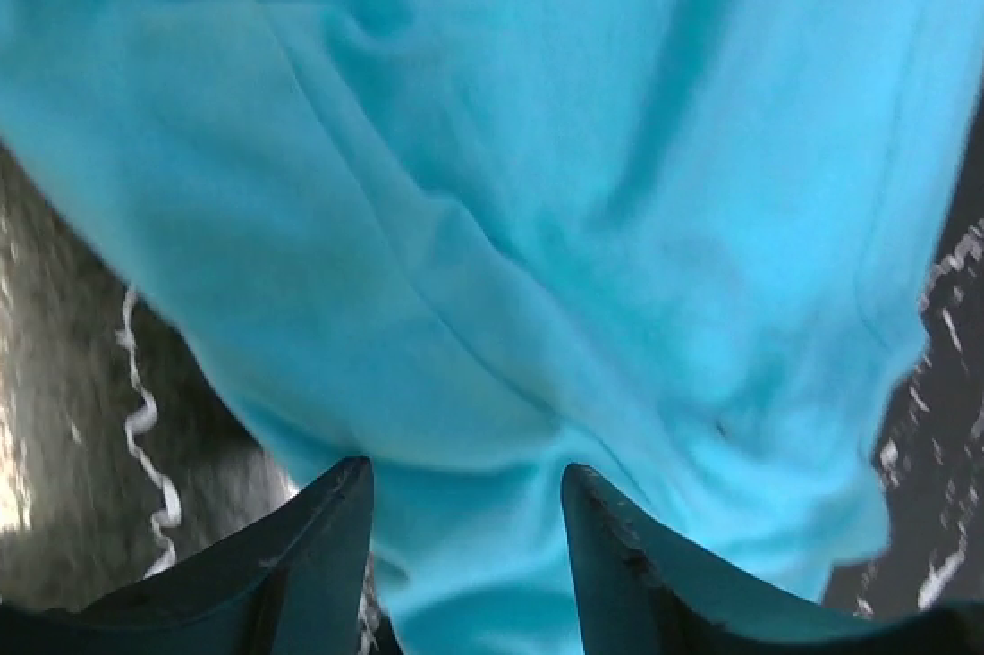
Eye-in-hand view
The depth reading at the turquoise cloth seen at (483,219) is fourteen centimetres.
